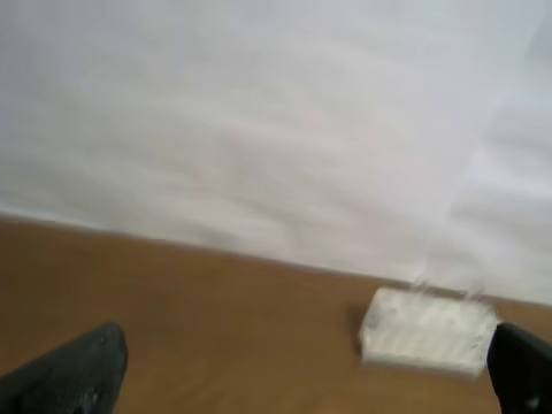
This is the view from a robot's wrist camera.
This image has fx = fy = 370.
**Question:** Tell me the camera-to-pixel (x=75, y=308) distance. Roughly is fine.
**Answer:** It's 51 cm away.

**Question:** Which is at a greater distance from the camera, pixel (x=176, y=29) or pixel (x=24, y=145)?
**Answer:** Pixel (x=24, y=145) is farther.

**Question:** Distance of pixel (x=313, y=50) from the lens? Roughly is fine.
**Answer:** I'd estimate 48 cm.

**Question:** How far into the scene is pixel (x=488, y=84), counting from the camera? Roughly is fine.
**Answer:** Estimated at 48 cm.

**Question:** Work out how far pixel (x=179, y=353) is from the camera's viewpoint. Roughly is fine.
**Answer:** The camera is 48 cm from pixel (x=179, y=353).

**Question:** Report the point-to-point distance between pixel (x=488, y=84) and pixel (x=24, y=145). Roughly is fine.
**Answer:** Just about 67 cm.

